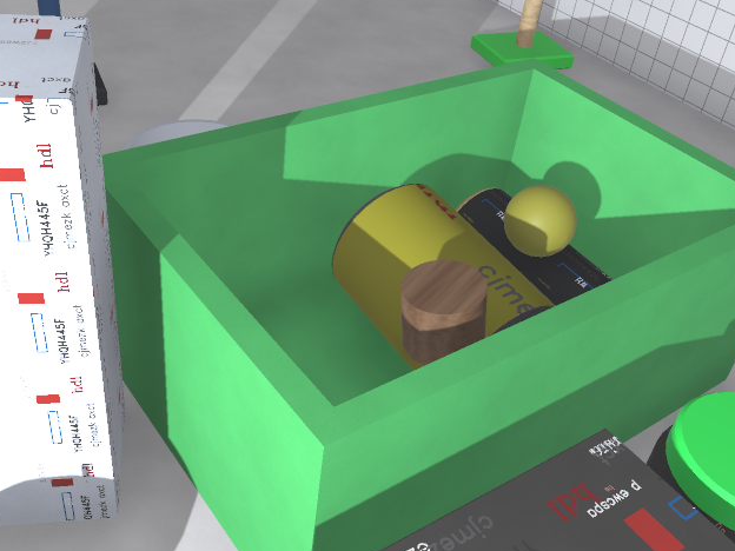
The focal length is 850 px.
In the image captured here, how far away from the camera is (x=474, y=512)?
0.277 meters

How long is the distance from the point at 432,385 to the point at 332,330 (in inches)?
7.84

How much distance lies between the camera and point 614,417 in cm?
42.1

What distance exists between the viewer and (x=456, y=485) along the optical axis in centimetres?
35.1

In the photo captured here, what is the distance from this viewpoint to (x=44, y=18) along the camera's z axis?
0.302m

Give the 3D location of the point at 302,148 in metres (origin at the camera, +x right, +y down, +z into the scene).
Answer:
(-0.035, -0.068, 0.453)

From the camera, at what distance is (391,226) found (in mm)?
429

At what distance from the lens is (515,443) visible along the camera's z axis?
36.3cm

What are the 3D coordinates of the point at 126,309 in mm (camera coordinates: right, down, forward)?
(-115, 16, 403)

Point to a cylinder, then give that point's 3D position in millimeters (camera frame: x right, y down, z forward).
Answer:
[442,309], at (31, 14, 352)

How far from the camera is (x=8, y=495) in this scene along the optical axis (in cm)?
35.9

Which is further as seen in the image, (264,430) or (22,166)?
(264,430)

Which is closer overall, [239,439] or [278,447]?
[278,447]

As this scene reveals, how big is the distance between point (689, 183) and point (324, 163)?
7.96 inches

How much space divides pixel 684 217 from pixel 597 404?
141 millimetres

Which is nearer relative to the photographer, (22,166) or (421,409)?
(22,166)

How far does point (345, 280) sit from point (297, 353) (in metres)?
0.055

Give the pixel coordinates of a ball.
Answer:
(540, 220)

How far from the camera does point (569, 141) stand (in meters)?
0.528
